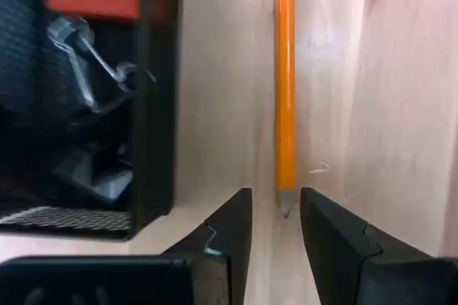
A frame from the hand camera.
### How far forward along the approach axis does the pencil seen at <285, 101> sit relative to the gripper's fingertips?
0.015 m along the approach axis.

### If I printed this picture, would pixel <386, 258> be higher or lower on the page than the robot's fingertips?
Pixel <386, 258> is lower in the picture.

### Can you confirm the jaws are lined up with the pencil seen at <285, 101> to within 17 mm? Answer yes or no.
no

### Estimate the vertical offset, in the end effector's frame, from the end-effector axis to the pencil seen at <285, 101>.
Shift 0.038 m up.

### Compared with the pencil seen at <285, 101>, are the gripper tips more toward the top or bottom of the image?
The gripper tips are nearer the bottom of the image than the pencil seen at <285, 101>.

